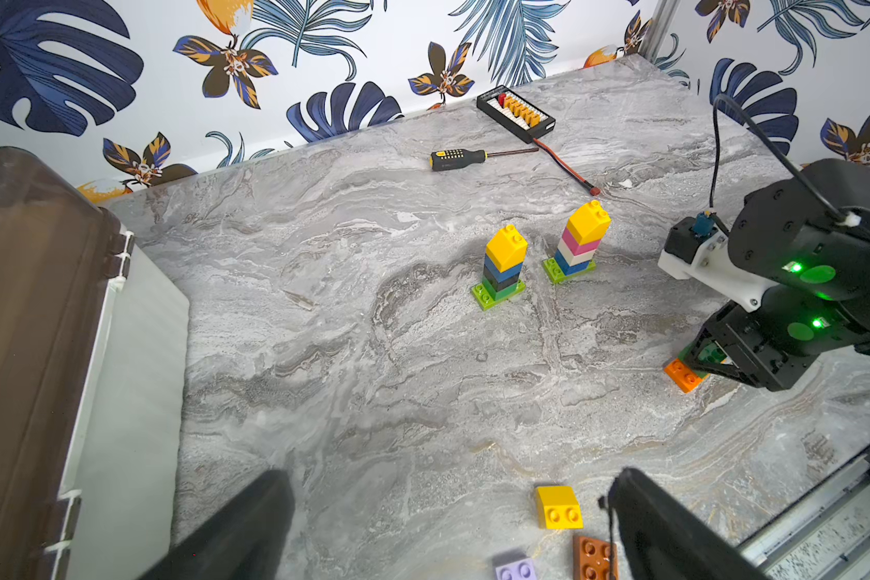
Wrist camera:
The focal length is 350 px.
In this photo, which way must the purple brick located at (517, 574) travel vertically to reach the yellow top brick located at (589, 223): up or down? Up
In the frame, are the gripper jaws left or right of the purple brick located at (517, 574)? Left
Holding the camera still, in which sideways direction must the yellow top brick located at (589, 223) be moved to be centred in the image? Left
